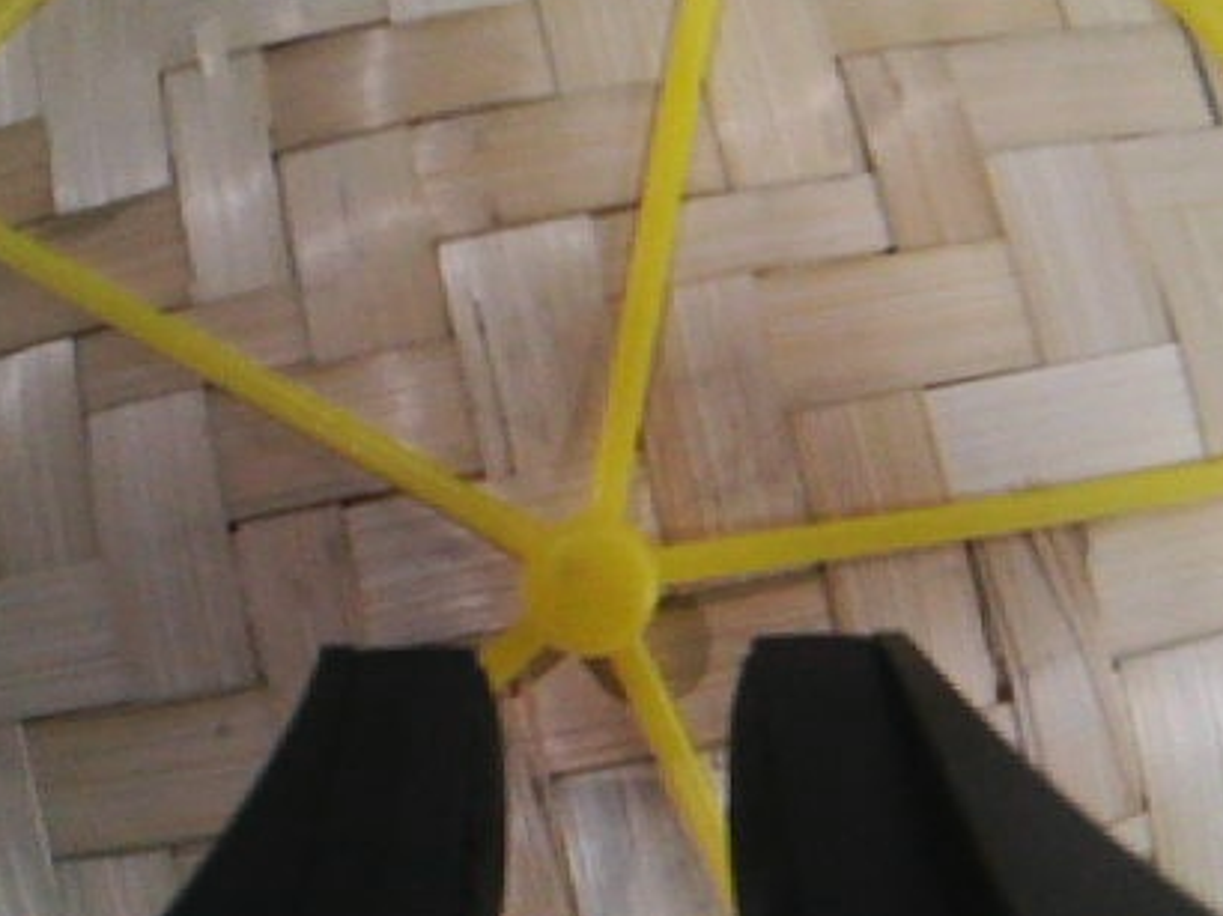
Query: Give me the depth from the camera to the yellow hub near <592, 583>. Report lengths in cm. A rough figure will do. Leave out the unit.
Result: 16
